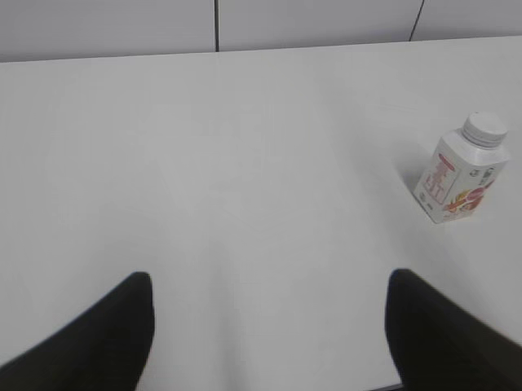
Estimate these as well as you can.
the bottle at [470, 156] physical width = 65 mm
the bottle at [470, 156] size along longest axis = 123 mm
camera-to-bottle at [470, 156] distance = 391 mm
